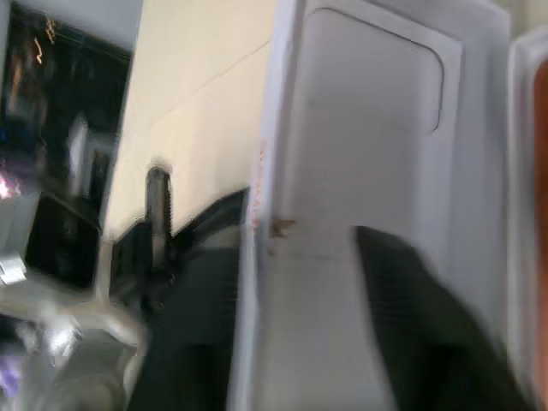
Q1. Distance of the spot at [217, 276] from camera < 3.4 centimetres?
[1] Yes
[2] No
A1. 2

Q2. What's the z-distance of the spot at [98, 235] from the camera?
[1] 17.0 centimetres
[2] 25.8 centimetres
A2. 1

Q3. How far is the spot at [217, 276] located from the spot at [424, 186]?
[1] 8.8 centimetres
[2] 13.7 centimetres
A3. 1

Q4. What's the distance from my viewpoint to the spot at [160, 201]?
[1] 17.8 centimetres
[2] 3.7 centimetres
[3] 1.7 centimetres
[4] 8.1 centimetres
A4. 1

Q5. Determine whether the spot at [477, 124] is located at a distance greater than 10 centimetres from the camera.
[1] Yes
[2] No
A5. 1

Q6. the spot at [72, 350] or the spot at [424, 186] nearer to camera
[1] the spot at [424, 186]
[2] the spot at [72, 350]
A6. 1

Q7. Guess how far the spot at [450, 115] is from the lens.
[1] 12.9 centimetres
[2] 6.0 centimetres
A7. 1

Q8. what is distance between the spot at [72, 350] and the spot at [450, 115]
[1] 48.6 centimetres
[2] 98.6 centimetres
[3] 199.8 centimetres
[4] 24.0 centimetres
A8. 4

